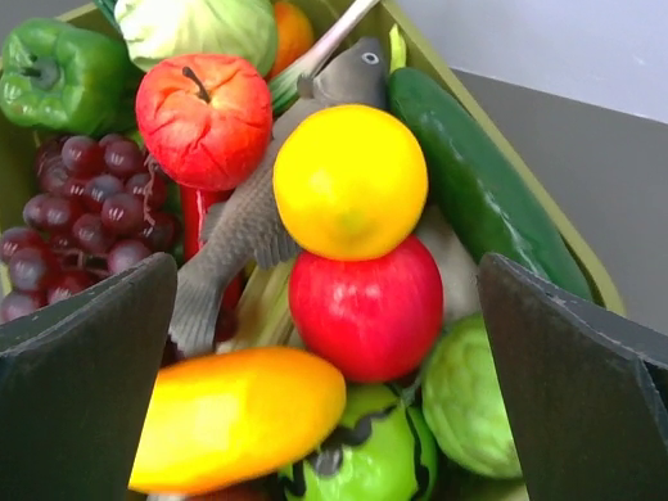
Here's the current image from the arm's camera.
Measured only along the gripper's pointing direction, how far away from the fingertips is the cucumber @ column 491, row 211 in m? ~0.072 m
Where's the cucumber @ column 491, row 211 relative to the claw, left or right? Right
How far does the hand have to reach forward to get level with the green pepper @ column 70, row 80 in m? ~0.169 m
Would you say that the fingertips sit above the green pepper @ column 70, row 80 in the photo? No
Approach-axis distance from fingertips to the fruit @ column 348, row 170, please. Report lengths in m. ~0.062 m
